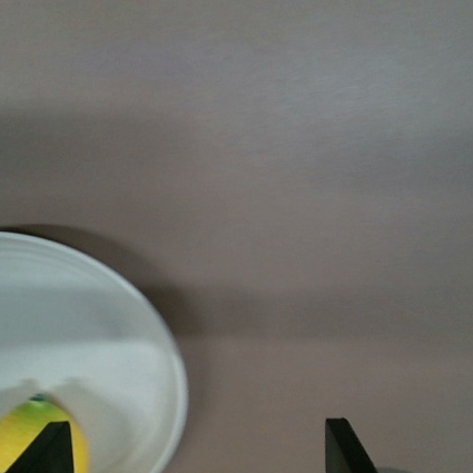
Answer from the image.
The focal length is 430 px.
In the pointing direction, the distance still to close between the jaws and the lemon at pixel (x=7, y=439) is 6.8cm.
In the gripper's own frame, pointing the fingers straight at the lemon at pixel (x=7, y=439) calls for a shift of 11.1cm left and 4.2cm down.
